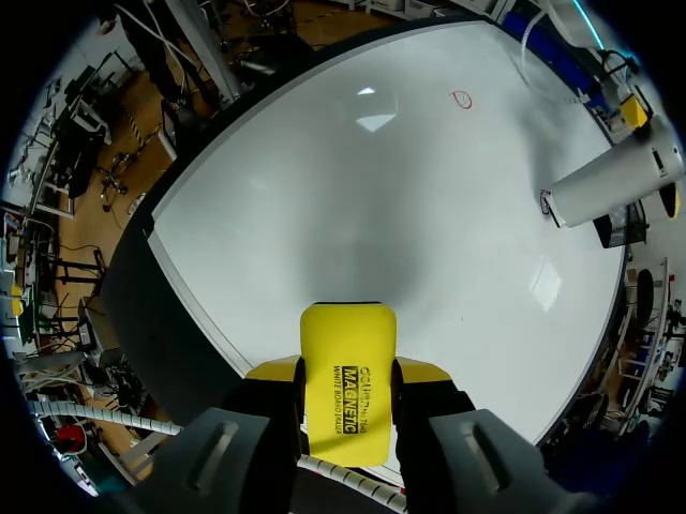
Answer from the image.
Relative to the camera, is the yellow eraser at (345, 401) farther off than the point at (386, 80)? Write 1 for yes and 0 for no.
0
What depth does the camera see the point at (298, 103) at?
7.7 in
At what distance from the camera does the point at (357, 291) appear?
7.1 in
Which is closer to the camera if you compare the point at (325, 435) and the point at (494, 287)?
the point at (325, 435)
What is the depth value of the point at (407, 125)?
7.6 in
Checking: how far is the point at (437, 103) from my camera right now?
7.7 in
